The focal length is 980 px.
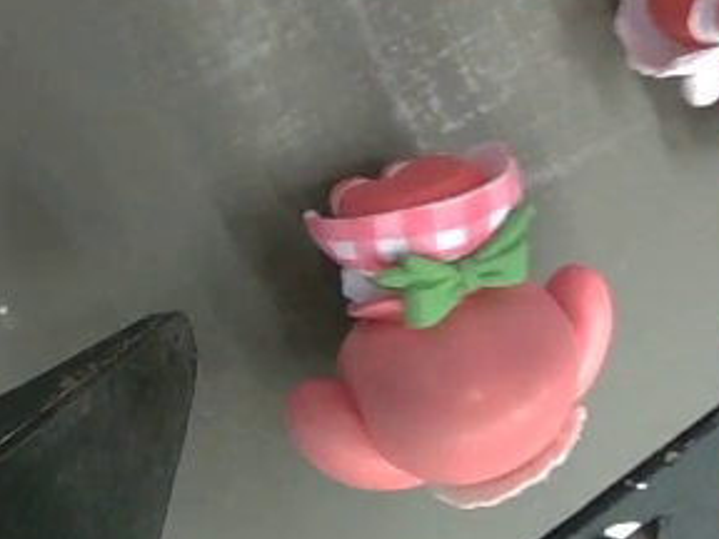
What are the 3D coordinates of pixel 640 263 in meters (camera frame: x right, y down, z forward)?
(0.060, -0.001, 0.205)

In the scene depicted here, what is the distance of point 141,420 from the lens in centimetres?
13.2

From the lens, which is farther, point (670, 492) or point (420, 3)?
point (670, 492)

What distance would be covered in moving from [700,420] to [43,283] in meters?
0.15

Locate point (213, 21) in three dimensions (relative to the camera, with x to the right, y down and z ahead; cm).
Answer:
(-2.4, -4.2, 16.4)

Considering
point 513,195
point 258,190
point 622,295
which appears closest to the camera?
point 513,195

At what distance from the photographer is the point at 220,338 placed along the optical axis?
0.583 feet

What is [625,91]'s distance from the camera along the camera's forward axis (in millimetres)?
193

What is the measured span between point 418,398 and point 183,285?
4.7 centimetres

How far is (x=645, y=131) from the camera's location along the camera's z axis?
197mm

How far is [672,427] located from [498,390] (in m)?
0.08

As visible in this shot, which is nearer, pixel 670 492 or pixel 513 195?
pixel 513 195

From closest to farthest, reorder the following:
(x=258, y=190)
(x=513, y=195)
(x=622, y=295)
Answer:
(x=513, y=195), (x=258, y=190), (x=622, y=295)

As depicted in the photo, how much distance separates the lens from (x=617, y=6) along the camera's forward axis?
18.8 cm

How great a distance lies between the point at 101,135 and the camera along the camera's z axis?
162 millimetres

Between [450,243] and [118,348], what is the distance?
5.0 cm

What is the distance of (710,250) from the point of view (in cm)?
21.0

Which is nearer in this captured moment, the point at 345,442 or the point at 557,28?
the point at 345,442

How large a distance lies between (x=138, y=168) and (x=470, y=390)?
0.216ft

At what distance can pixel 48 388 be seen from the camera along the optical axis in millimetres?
115

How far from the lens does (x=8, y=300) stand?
0.16 metres

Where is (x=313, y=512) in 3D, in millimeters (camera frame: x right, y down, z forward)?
(-9, 47, 193)

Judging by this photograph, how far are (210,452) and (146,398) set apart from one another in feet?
0.17
